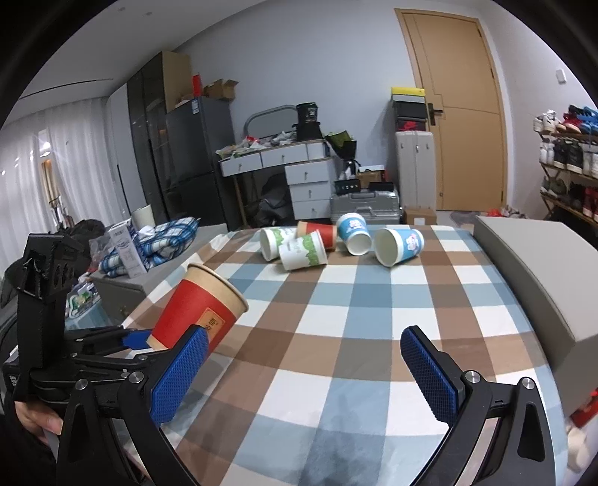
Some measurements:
Input: If I'm looking through this camera, how far away is the folded checked cloth at pixel (157, 243)?
Output: Looks like 453 millimeters.
Input: Please give distance of the folded checked cloth at pixel (157, 243) from the spot at pixel (338, 297).
Output: roughly 416 millimeters
Input: Tell me the distance from the camera to the spot at pixel (346, 179).
Output: It's about 1516 millimeters away.
Input: How far back from the lens is the spot at pixel (155, 375)?
Output: Somewhere near 63 millimeters.
